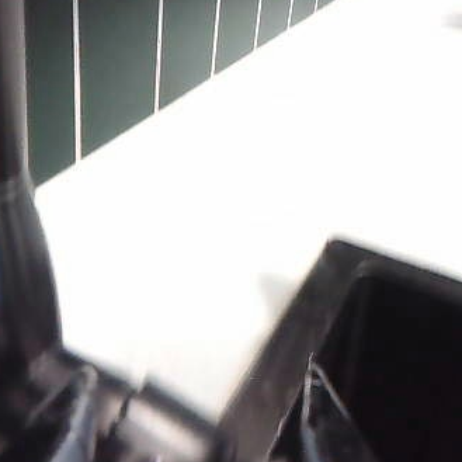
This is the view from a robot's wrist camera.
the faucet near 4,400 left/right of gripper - Left.
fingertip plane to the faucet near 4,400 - 0.045 m.
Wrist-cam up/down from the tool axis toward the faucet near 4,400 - Down.
